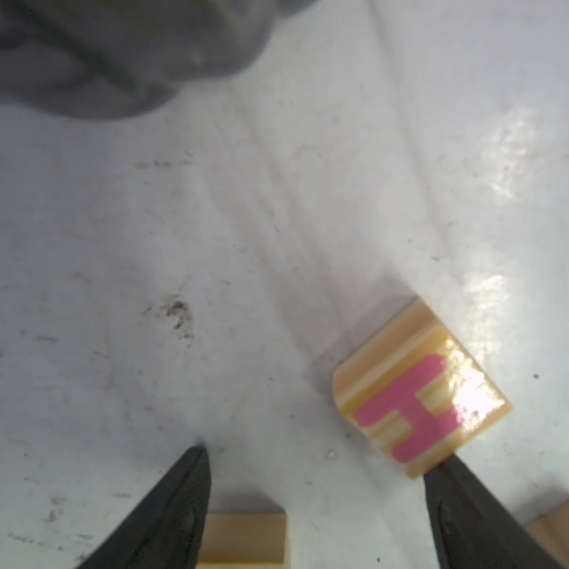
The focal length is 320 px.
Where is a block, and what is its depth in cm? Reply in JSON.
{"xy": [414, 392], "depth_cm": 7.0}
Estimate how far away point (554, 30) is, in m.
0.061
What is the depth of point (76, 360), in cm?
8.5
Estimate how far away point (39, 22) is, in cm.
6.1
